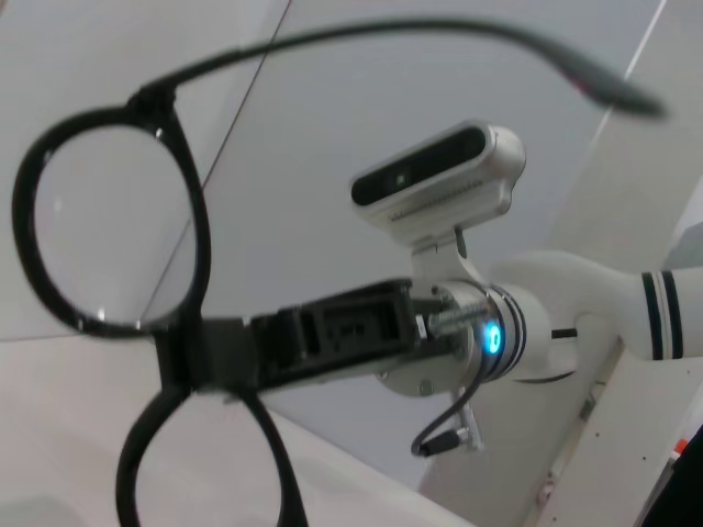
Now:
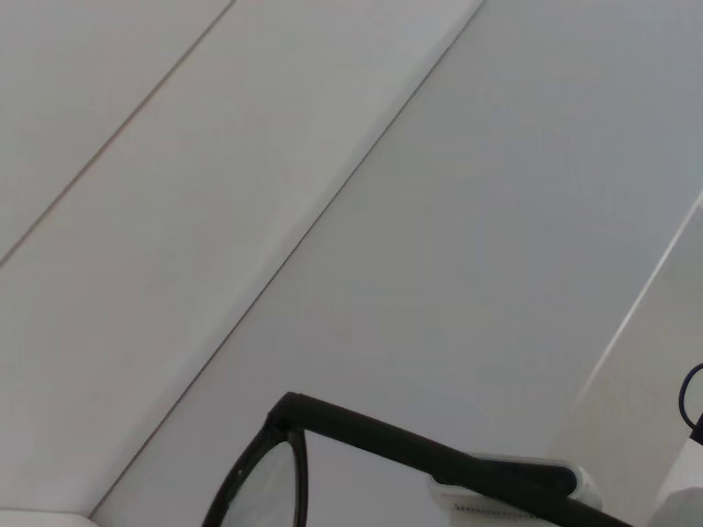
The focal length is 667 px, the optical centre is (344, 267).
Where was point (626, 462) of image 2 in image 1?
[643, 202]
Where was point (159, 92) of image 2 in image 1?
out of view
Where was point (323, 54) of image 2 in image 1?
out of view
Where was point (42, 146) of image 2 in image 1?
out of view
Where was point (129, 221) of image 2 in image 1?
[86, 20]
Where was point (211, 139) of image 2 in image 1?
out of view
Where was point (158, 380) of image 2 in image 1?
[166, 193]
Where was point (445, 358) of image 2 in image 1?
[453, 122]
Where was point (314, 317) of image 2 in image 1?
[311, 104]
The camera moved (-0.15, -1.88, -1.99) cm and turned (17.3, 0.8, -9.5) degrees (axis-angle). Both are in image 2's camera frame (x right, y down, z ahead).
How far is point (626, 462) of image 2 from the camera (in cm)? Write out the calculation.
Match in image 1: (643, 202)
Lens distortion: small
Without the rotation = (643, 202) rotated by (-17.3, -0.8, 9.5) degrees = (630, 456)
Disparity in y = 456 − 462 = -6 px, too small to triangulate
Estimated depth ≈ 177.6 cm
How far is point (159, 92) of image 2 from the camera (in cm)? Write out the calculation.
Match in image 1: out of view, so can't triangulate
Estimated depth ≈ 50.6 cm
